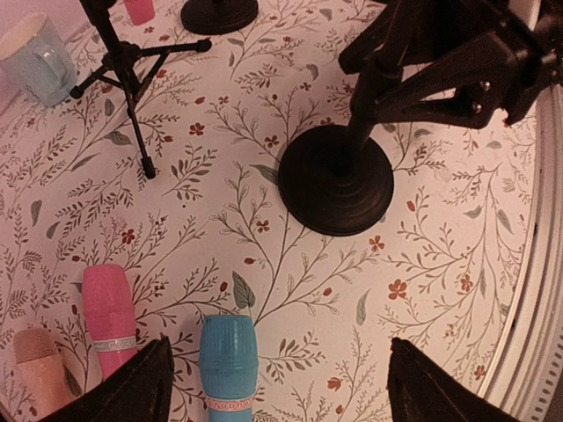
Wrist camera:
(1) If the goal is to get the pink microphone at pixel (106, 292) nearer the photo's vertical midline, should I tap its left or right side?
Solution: left
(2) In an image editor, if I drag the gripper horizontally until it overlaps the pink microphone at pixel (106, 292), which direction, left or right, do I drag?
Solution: left
